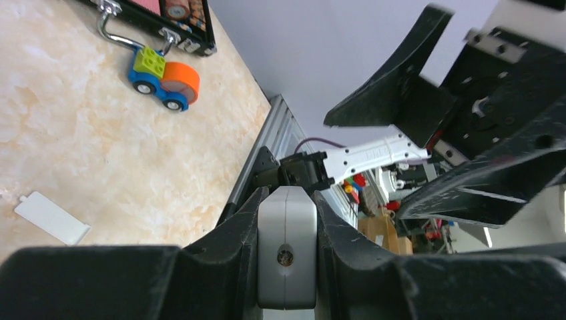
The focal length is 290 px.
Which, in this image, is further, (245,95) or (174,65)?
(245,95)

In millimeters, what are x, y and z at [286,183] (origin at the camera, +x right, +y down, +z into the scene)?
(-2, 40, 509)

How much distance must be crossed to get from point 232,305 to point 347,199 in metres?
1.029

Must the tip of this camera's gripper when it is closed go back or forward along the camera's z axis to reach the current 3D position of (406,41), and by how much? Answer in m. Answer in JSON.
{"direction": "forward", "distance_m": 0.079}

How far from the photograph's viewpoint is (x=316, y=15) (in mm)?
638

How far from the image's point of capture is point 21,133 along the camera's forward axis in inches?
10.56

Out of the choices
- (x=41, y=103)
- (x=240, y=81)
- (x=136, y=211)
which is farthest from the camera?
(x=240, y=81)

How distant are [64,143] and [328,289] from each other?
0.334m

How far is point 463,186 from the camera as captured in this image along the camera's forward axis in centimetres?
16.5

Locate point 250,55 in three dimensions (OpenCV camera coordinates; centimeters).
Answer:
(-9.4, -26.5, 73.1)

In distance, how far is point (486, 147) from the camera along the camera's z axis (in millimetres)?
209

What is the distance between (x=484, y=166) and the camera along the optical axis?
155 mm

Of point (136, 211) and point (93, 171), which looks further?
point (136, 211)

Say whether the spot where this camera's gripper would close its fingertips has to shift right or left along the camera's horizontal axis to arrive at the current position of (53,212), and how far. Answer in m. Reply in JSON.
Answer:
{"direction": "left", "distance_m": 0.225}

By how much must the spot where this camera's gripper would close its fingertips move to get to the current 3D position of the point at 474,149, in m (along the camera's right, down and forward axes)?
(0.142, -0.028, 0.068)

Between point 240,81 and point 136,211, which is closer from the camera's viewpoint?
point 136,211

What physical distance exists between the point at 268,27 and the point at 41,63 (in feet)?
1.578

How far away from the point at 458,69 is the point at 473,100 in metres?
0.027

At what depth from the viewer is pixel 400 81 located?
0.768 ft

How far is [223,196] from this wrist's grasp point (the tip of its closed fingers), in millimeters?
363

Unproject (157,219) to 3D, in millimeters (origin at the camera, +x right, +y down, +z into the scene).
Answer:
(-168, 77, 370)

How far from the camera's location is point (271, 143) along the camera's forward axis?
0.682 meters

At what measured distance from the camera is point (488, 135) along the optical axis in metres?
0.207

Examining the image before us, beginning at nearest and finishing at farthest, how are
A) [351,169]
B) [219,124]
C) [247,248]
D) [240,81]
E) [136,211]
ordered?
[247,248], [136,211], [351,169], [219,124], [240,81]

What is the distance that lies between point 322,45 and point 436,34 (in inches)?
19.57

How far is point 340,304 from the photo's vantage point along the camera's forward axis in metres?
0.066

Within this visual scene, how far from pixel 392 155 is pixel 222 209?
12.02 inches
